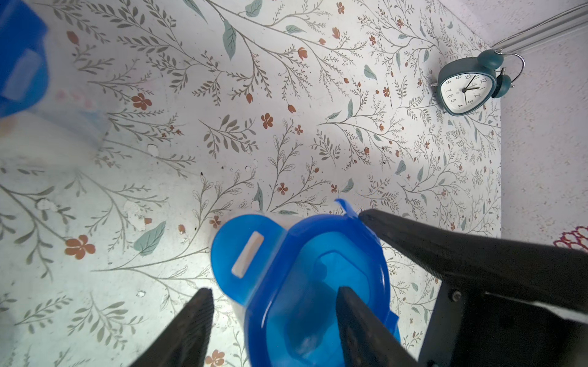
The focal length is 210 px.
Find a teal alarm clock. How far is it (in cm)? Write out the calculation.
Position in the image: (468, 83)
Edges: (469, 57), (490, 97)
Apparent span = √((490 - 469)² + (97 - 57)²) = 45 px
Actual span ≈ 7.7 cm
Depth = focal length × actual span / apparent span = 210 × 7.7 / 45 = 35.9 cm
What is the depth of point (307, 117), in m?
0.266
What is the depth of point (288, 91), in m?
0.254
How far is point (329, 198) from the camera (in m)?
0.278
